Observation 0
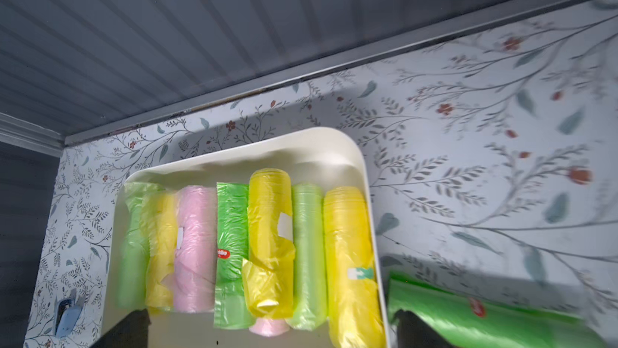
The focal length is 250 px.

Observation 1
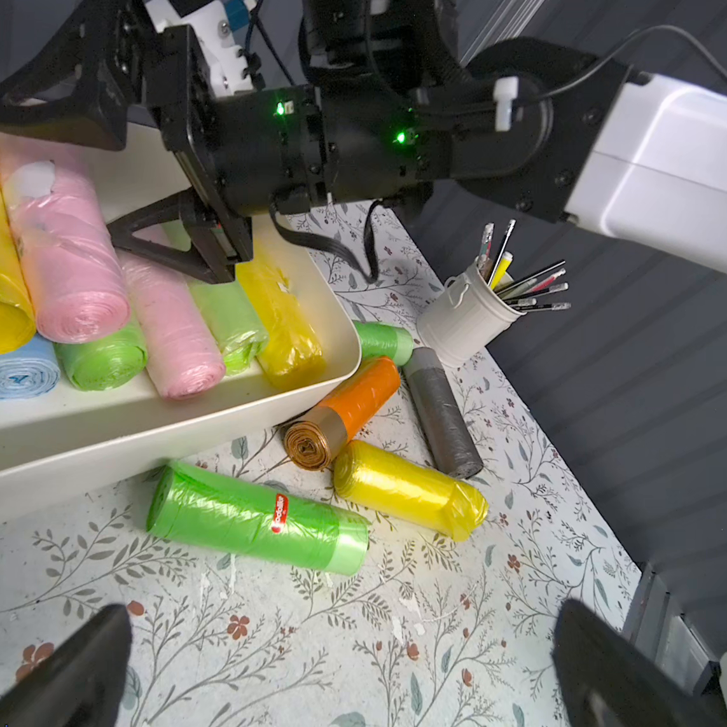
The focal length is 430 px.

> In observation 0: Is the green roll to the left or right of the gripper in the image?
right
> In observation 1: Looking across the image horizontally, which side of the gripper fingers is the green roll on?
left
